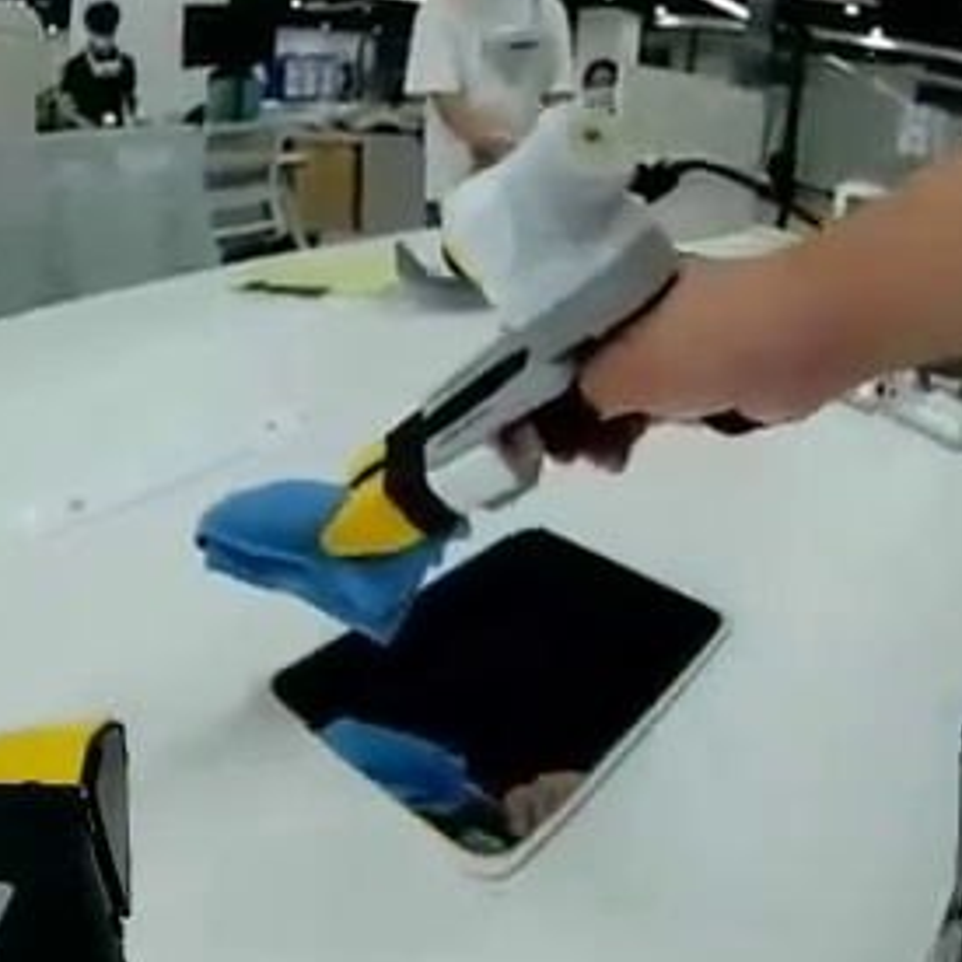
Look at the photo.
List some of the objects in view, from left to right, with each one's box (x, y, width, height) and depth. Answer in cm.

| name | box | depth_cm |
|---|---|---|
| computer monitor | [182, 0, 91, 70] | 356.6 |
| white office chair | [203, 126, 101, 122] | 300.8 |
| black tablet | [273, 528, 451, 343] | 39.3 |

